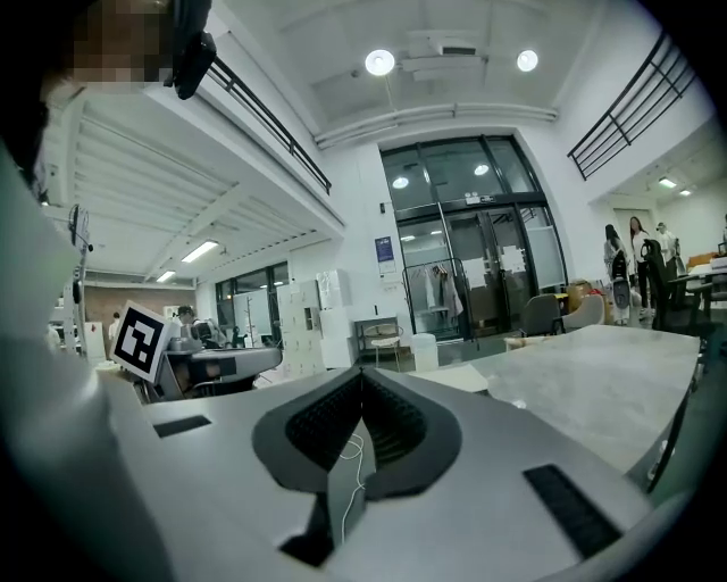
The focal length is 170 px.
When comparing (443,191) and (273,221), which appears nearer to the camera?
(273,221)

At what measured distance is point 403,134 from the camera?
300.6 centimetres

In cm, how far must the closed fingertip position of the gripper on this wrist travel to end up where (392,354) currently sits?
301.8

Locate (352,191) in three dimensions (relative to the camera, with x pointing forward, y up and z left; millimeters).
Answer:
(3288, 1950, 209)

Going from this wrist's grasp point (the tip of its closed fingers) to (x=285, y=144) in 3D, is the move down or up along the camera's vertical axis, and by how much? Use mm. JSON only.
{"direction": "up", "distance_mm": 2122}

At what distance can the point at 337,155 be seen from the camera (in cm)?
344.9

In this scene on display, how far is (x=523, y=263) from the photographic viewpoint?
2.624m

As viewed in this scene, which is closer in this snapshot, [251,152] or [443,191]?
[251,152]

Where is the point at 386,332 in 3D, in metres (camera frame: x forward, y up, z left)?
(2.779, -0.768, -0.396)

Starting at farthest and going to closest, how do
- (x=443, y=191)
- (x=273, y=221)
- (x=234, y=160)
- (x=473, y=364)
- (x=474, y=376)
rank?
(x=443, y=191)
(x=273, y=221)
(x=234, y=160)
(x=473, y=364)
(x=474, y=376)

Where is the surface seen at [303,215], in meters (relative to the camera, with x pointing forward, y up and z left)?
(2.265, 1.000, 0.833)

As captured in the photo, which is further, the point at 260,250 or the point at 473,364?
the point at 260,250

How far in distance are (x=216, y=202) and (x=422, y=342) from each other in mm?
2725

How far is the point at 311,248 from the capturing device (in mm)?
3466

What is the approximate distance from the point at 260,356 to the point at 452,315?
2787 millimetres

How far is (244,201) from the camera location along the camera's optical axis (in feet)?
6.457

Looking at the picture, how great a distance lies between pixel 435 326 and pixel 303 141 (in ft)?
14.623

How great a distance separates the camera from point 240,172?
1230mm

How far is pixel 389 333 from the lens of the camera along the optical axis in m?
2.767

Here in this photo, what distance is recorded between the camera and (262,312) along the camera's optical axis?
4.087 metres

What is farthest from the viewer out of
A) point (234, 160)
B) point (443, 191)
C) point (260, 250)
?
point (260, 250)

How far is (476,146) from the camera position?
2.942 meters

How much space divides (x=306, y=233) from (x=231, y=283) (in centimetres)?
323.7

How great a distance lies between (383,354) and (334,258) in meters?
1.984

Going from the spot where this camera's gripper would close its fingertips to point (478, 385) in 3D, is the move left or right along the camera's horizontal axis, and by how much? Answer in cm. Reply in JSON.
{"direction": "right", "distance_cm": 30.9}

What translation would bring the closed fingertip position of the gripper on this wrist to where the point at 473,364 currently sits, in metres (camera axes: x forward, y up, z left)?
(0.523, -0.283, -0.481)

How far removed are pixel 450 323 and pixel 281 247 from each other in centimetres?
387.1
